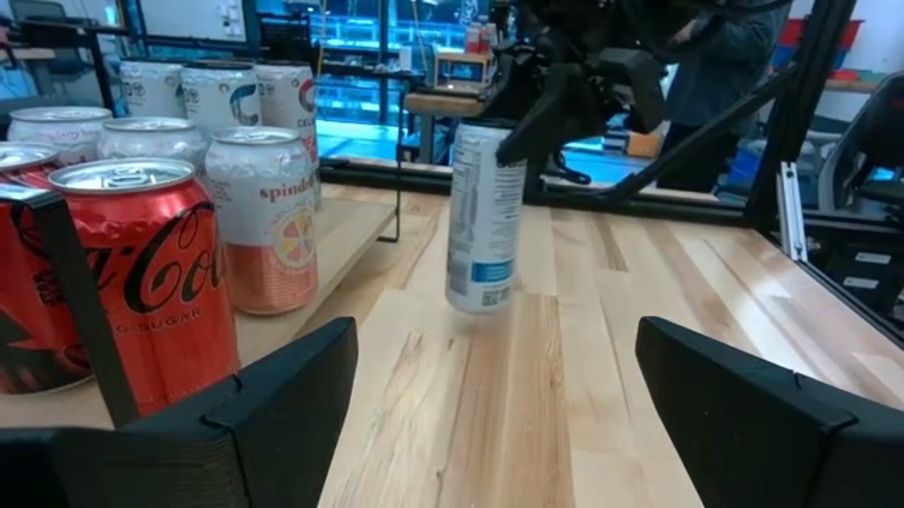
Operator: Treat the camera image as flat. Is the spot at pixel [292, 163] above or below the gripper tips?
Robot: above
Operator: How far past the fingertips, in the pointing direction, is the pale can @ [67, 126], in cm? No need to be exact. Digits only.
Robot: 20
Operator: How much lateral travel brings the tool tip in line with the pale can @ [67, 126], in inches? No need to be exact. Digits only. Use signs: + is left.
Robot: +10
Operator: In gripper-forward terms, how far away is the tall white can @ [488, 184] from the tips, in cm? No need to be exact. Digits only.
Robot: 24
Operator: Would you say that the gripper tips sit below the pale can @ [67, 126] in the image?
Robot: yes
